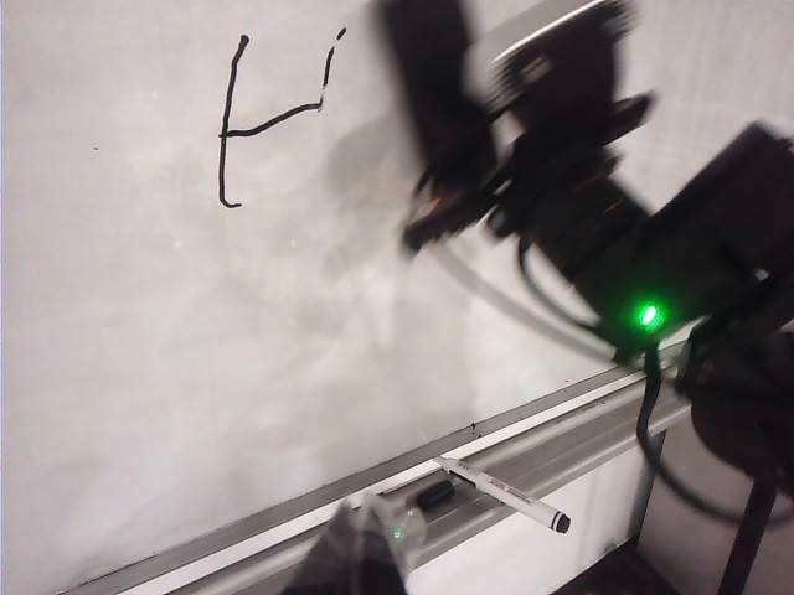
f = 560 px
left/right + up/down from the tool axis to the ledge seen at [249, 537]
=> left by 106mm and down by 268mm
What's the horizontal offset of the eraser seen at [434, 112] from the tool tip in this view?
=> right by 22mm
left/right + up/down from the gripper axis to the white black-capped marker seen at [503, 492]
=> right by 86mm and down by 289mm
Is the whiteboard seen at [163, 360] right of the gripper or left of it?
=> left
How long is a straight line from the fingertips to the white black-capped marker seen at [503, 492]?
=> roughly 403mm
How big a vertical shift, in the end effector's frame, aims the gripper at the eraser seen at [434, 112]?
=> up by 16mm
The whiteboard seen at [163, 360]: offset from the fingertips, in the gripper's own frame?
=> left by 137mm, down by 114mm and forward by 208mm
